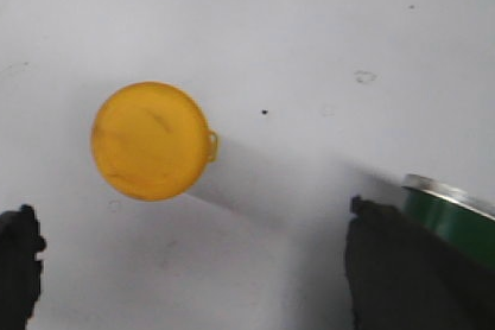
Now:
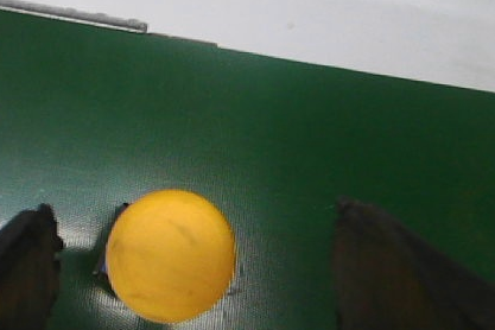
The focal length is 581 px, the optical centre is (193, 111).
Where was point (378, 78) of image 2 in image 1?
out of view
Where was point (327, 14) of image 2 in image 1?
out of view
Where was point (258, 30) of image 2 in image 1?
out of view
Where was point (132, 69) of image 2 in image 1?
out of view
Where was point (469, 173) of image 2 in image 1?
out of view
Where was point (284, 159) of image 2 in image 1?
out of view
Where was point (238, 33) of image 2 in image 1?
out of view
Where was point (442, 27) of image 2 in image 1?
out of view
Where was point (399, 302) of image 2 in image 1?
on the gripper
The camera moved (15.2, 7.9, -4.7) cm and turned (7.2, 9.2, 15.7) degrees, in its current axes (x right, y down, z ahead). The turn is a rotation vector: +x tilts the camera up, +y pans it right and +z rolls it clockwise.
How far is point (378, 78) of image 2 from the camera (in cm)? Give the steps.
Match in image 1: out of view, so can't triangulate
Estimated depth ≈ 27.3 cm
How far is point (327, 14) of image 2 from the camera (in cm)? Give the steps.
Match in image 1: out of view, so can't triangulate
Estimated depth ≈ 35.3 cm
